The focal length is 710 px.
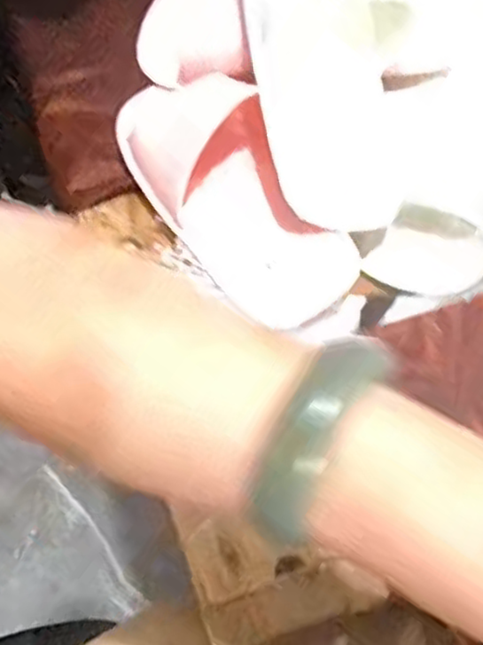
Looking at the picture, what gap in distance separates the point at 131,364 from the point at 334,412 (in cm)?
5.7

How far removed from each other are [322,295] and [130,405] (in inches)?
8.69

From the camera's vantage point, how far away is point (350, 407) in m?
0.191

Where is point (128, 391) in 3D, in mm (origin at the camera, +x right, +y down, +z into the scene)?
(-32, 19, 200)

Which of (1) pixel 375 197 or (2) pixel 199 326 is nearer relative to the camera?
(2) pixel 199 326

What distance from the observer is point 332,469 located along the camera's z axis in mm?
190

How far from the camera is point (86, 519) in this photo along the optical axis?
974mm

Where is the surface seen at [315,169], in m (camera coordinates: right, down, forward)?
(0.045, -0.093, 0.430)

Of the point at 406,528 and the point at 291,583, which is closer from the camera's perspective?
the point at 406,528

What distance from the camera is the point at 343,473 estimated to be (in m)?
0.190

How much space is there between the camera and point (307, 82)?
449mm

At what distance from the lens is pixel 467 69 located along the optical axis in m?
0.470

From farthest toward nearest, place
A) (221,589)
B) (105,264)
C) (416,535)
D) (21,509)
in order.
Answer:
1. (21,509)
2. (221,589)
3. (105,264)
4. (416,535)

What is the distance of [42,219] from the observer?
0.729ft

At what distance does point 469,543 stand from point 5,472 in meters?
0.956

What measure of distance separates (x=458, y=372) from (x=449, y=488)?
0.184 metres

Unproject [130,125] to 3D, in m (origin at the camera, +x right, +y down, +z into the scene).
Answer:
(-0.077, -0.137, 0.491)

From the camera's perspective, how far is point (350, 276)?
1.324 ft

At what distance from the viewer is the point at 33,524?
0.977 meters

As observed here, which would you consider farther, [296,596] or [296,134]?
[296,134]

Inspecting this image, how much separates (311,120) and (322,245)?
87 mm

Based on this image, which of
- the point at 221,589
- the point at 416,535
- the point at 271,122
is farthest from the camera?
the point at 271,122

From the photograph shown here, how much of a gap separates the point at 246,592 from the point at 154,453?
18.2 centimetres
